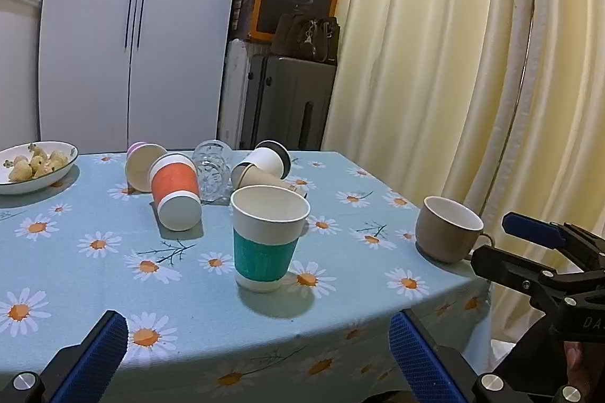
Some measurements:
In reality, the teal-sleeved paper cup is 6.1 cm wide.
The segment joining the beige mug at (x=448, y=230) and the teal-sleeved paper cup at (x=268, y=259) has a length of 25.9 cm.
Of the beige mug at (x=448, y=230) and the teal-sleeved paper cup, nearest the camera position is the teal-sleeved paper cup.
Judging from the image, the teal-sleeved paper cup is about 10.5 cm long.
